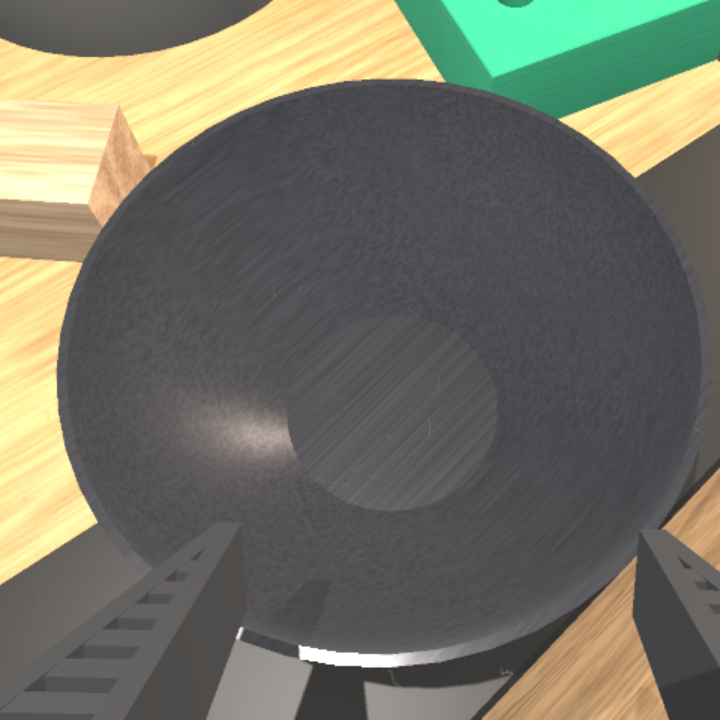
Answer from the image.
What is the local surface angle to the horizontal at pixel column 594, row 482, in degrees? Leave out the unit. 50
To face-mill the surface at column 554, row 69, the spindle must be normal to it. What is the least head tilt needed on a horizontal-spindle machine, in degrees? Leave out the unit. 0
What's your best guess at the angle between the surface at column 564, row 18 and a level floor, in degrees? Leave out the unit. 0
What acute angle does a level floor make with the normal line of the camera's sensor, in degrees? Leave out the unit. 64
